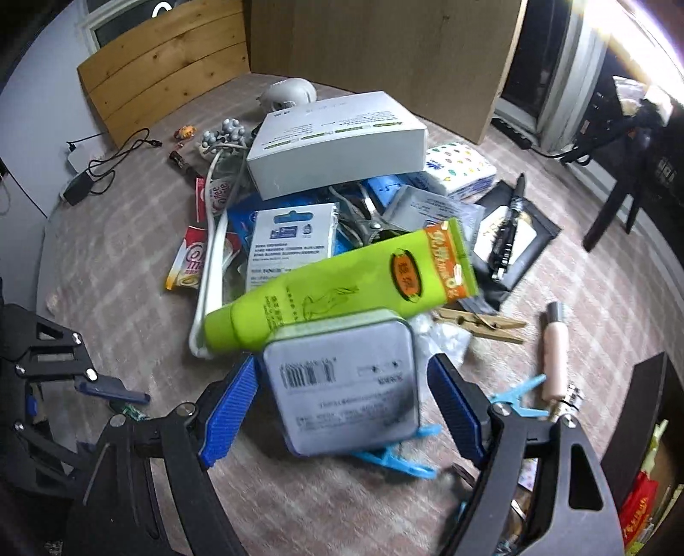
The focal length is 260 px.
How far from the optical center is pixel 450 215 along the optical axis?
17.8cm

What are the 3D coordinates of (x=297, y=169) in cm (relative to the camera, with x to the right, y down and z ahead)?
(-3.0, -7.6, 16.1)

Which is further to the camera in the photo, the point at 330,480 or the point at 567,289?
the point at 567,289

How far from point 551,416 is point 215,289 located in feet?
0.822

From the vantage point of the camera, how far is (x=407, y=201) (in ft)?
0.627

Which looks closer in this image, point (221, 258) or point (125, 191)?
point (221, 258)

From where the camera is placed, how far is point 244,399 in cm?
9.4

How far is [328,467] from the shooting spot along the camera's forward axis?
129 millimetres

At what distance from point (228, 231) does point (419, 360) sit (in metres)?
0.165

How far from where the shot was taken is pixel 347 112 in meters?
0.176

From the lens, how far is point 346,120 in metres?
0.163

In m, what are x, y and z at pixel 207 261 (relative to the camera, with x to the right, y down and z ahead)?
(-0.098, -0.017, 0.173)

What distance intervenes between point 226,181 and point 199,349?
172 millimetres

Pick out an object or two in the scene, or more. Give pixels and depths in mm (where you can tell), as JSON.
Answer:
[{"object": "lime green tube", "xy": [337, 291], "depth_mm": 137}, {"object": "white box", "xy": [337, 140], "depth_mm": 148}, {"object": "grey square tin", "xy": [343, 385], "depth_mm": 112}, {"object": "black pouch", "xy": [532, 257], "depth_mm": 173}, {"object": "wooden peg", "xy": [473, 323], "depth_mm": 144}, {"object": "black container", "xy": [641, 433]}]

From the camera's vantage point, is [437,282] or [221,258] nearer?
[437,282]

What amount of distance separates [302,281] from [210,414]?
8.4cm

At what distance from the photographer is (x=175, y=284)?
0.590 ft

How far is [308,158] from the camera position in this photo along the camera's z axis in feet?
0.510
